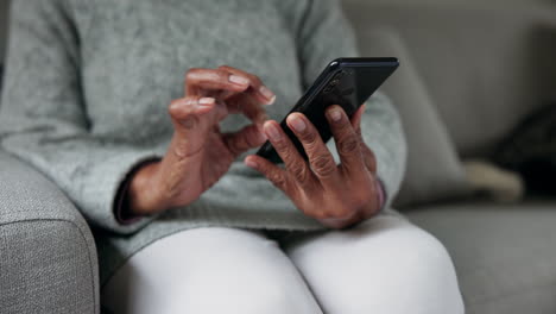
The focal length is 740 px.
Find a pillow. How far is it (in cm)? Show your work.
Pixel: (418, 129)
Edge pixels: (383, 31), (444, 198)
Span in pixels = sqrt((444 - 383)**2 + (198 - 31)**2) = 178 px
Physical span ~ 27.3 cm
Depth = focal length * physical span / span in pixels = 740 * 27.3 / 178 = 113.5 cm
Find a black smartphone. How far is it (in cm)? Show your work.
Pixel: (335, 92)
Edge pixels: (259, 155), (396, 58)
Span in pixels = sqrt((396 - 259)**2 + (155 - 58)**2) = 168 px
Physical span ~ 15.7 cm
Depth = focal length * physical span / span in pixels = 740 * 15.7 / 168 = 69.2 cm
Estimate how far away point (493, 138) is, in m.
1.380
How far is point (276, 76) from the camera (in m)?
0.882
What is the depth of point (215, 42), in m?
0.864
